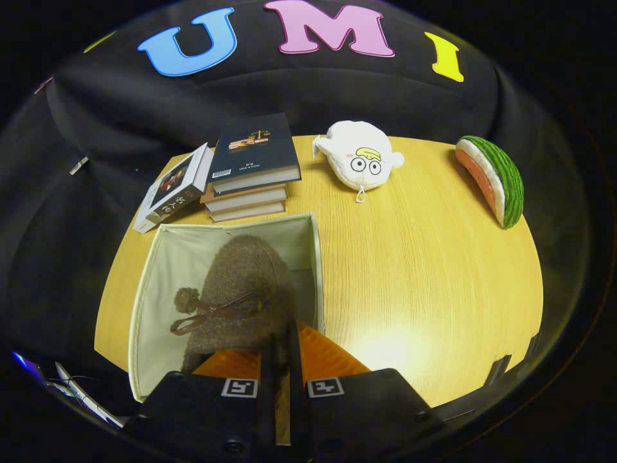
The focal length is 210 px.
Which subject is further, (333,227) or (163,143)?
(163,143)

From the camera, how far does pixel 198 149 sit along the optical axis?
1.449 ft

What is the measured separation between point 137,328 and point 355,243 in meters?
0.360

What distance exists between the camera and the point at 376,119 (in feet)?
2.085

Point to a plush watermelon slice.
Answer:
(493, 180)

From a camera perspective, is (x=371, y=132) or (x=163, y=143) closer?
(x=371, y=132)

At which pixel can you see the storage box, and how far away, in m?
[148, 282], 0.180 m

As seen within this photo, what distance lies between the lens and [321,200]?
17.22 inches

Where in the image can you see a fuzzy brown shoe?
(242, 282)

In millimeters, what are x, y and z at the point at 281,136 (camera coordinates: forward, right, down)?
(400, -50, -231)

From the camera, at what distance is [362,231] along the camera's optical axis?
1.273ft

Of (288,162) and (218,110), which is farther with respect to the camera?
(218,110)

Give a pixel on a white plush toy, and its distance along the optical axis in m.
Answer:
[360,161], 0.380 m

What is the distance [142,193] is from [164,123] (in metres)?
0.385

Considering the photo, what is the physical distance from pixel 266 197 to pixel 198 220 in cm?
19.9

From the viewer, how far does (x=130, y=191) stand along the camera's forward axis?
666 millimetres

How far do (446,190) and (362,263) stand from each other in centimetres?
31.7

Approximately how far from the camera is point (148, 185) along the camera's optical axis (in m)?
0.716

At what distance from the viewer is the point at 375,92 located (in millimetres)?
534

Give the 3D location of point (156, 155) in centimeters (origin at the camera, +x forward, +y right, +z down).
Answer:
(63.7, -59.8, -36.4)

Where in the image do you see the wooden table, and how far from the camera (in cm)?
(432, 270), 32.9 cm

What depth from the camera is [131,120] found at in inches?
18.03
